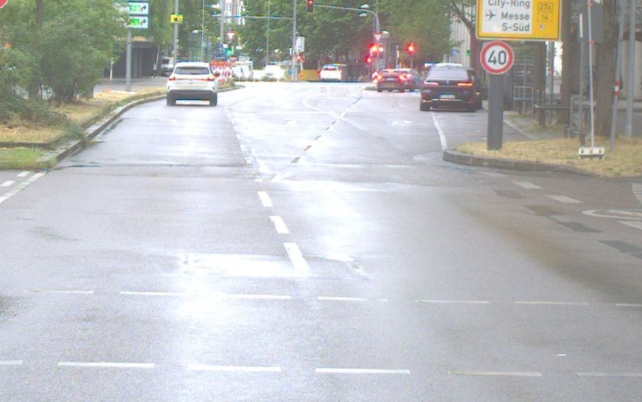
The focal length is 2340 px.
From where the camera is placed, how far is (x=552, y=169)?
1515 inches

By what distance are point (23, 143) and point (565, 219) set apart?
664 inches

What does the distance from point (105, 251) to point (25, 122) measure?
91.6 feet

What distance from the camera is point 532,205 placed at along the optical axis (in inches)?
1173

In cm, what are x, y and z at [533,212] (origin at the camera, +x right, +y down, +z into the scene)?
(257, 13, 2850)

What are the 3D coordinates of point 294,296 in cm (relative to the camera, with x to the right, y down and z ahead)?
(-19, 67, 1677)

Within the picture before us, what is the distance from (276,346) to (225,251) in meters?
7.06

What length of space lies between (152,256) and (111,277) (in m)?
2.50

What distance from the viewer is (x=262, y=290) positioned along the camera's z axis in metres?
17.3

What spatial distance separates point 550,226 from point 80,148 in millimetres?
16959

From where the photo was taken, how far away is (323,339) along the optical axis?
556 inches

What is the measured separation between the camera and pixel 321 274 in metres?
18.6

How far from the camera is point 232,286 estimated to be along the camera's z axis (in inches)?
689

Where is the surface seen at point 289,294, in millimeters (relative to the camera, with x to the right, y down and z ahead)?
(-229, 671, 17033)

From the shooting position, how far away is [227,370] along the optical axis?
41.4ft

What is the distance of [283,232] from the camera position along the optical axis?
23568 millimetres

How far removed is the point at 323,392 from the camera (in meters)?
12.0

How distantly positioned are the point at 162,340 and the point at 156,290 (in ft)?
10.3
